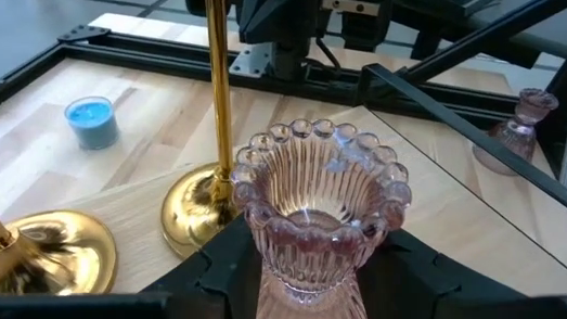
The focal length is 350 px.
> what is distance of the spot at 308,3 to the camera
28 cm
> Identify whichever of the spot at 108,283 and the spot at 176,166 lies farther from the camera.
the spot at 176,166
> For this image, determine the depth of the spot at 214,305.
5 cm
> Please report the distance between the lens and the spot at 40,66.
51 cm
> Please report the distance between the lens and the spot at 50,252.
14 cm
